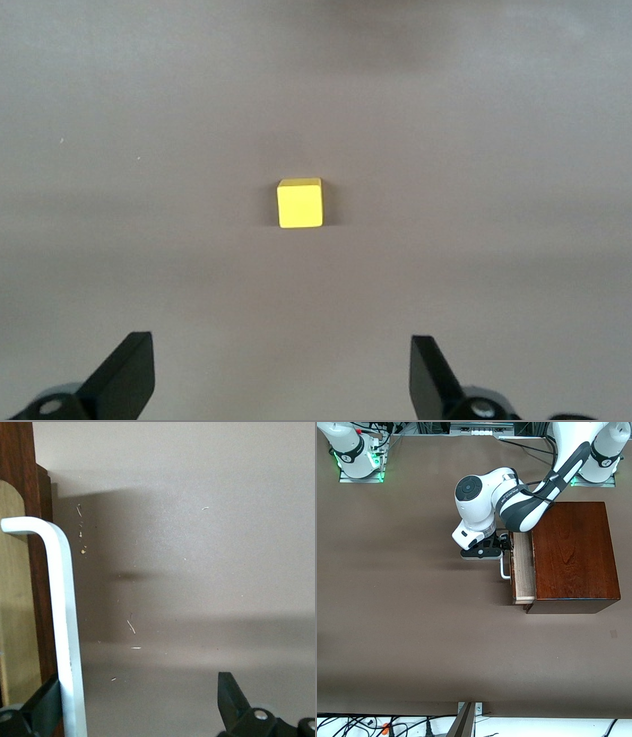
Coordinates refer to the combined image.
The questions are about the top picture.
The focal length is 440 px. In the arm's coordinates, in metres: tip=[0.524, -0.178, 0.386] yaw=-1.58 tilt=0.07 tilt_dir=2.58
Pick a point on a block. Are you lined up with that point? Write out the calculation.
Block: pixel (299, 205)
Going straight down, the gripper lands at: (314, 185)
Gap right in the image: about -0.016 m
Gap up in the image: about -0.021 m
Image right, in the arm's axes = (cos(yaw), sin(yaw)) = (cos(-1.58), sin(-1.58)) = (-0.009, -1.000)
Image up, in the arm's axes = (-sin(yaw), cos(yaw)) = (1.000, -0.009)
Move = gap right * image right + gap up * image up = -0.016 * (-0.009, -1.000) + (-0.021) * (1.000, -0.009) = (-0.021, 0.016) m
Goal = tip + move = (0.524, -0.178) + (-0.021, 0.016) = (0.503, -0.162) m
Length of the move = sqrt((-0.021)^2 + 0.016^2) = 0.026 m
Lined up (within 0.02 m)? 0.026 >= 0.02, so no
